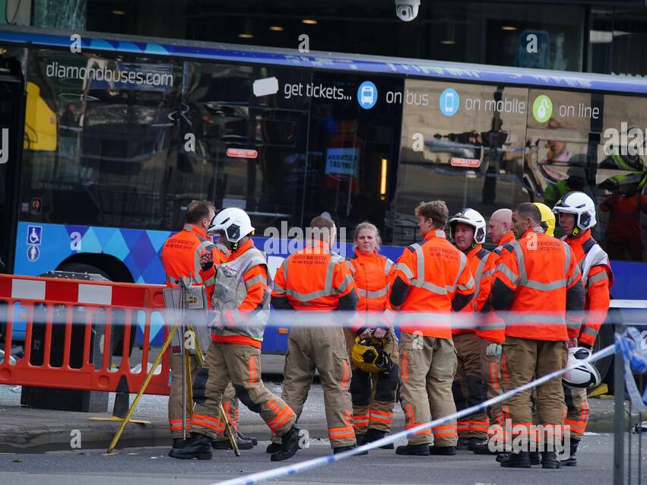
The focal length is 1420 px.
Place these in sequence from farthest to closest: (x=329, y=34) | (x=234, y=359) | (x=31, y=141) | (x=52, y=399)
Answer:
1. (x=329, y=34)
2. (x=31, y=141)
3. (x=52, y=399)
4. (x=234, y=359)

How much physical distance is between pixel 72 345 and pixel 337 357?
2798 millimetres

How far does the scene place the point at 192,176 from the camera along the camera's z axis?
16615mm

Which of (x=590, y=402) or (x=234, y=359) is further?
(x=590, y=402)

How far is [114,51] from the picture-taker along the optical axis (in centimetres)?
1628

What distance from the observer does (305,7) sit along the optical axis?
2574cm

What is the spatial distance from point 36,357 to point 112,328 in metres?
0.74

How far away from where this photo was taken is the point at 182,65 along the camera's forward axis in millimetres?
16598

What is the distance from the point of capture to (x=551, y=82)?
1780 cm

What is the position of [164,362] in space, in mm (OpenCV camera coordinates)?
(-1414, 1065, 12585)

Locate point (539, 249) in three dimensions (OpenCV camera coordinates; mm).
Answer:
(1686, 57, 11103)

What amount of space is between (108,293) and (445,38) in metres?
14.9

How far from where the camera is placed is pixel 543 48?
2669 centimetres

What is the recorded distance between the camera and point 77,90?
1623 cm

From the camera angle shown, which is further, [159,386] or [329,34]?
[329,34]

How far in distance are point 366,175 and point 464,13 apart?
32.7 ft

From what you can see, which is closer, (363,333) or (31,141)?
(363,333)

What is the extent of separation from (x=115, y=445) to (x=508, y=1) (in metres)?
16.5

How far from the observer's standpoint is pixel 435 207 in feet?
39.1

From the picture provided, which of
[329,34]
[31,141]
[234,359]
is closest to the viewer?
[234,359]

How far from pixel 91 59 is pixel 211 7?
30.8 feet

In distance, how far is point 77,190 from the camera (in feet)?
53.4

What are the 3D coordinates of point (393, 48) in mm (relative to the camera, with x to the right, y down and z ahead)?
(1265, -3513, 25785)
